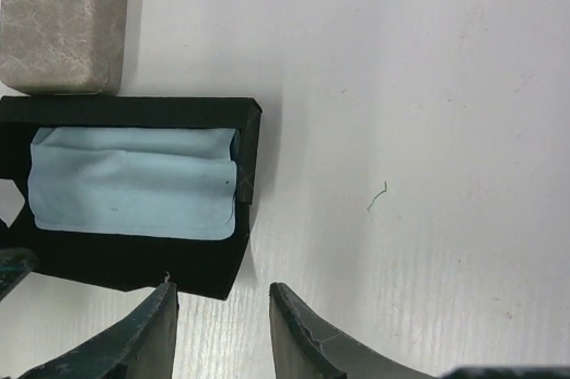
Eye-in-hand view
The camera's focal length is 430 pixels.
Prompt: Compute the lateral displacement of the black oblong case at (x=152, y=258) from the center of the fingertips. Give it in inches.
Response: left by 1.6 in

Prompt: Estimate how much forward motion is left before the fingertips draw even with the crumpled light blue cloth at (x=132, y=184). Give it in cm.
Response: 10.9 cm

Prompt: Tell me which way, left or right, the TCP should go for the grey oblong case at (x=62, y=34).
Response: left

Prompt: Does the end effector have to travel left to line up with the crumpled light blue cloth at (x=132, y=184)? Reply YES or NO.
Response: YES

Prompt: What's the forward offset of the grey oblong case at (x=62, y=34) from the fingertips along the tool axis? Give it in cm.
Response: 15.7 cm

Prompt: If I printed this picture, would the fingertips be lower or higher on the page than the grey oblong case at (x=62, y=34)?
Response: lower

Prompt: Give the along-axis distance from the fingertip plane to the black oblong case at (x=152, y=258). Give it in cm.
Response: 6.5 cm

